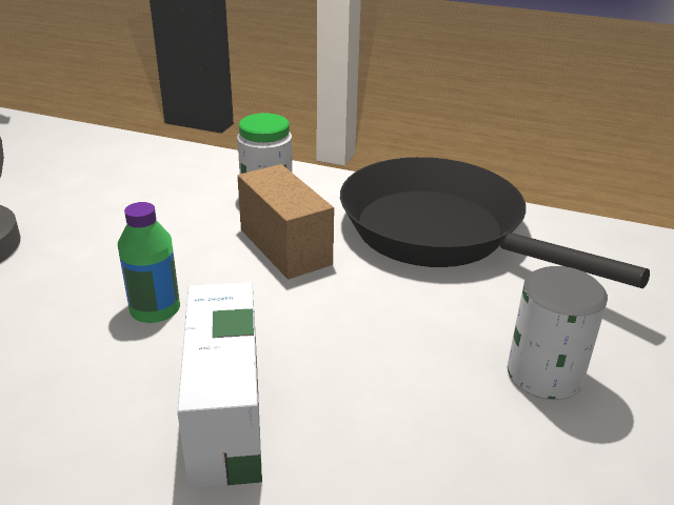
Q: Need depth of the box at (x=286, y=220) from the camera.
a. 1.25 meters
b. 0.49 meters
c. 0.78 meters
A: c.
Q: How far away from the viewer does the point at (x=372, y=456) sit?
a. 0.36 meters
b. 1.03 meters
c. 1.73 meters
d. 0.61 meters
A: d.
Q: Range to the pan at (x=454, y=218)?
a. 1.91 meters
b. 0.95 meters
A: b.
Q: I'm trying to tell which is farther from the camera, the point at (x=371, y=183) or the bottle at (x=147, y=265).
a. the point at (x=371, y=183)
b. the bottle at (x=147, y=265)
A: a.
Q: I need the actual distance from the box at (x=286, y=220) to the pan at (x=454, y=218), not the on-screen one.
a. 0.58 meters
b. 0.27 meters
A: b.
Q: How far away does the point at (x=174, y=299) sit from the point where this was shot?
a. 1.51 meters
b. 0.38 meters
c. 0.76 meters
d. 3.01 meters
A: c.
